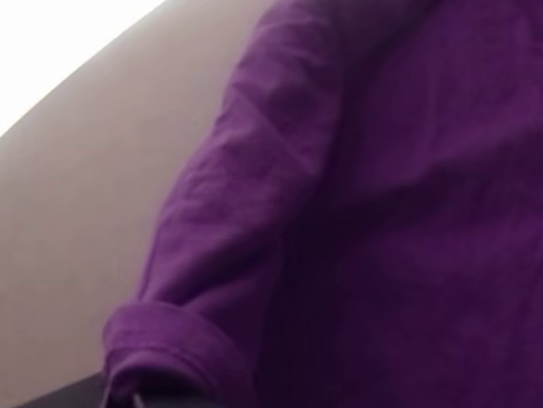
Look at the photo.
Pick the farther one: point (453, 333) or point (145, 90).
Options: point (453, 333) | point (145, 90)
-> point (145, 90)
Pick the farther one: point (319, 149) or point (99, 205).
Options: point (99, 205) | point (319, 149)
-> point (99, 205)
Pick the farther one: point (263, 76) or point (141, 377).
Options: point (141, 377) | point (263, 76)
-> point (263, 76)
Checking: how far is the shirt located at (487, 205) from my camera right now?
Options: 242 mm | 1074 mm | 654 mm | 398 mm
-> 242 mm
How far from the camera would you say point (335, 348) is?
Options: 221 mm | 329 mm
-> 221 mm
